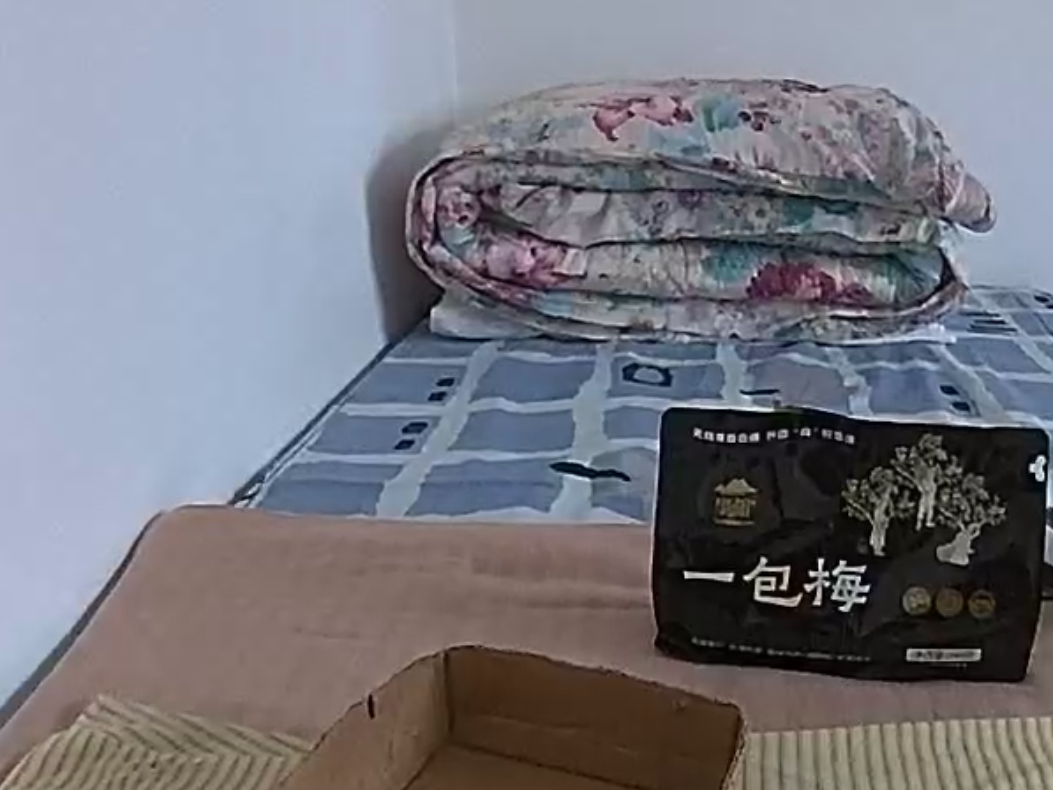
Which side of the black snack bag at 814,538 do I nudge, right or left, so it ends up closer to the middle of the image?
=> right
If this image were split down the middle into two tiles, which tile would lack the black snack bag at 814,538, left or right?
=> left
